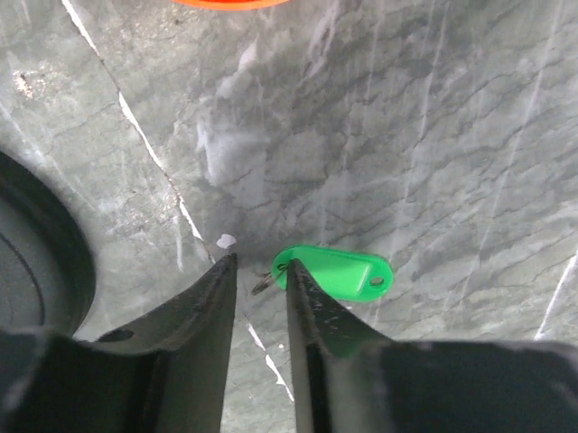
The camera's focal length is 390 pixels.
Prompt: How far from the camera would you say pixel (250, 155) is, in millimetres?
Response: About 131 millimetres

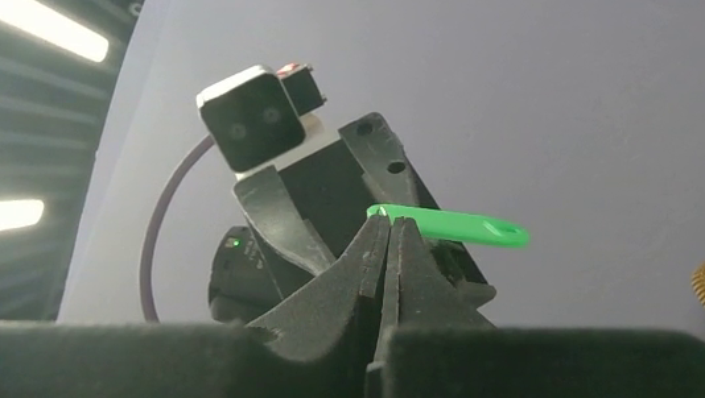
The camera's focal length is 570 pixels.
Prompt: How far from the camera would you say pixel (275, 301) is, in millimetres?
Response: About 342 millimetres

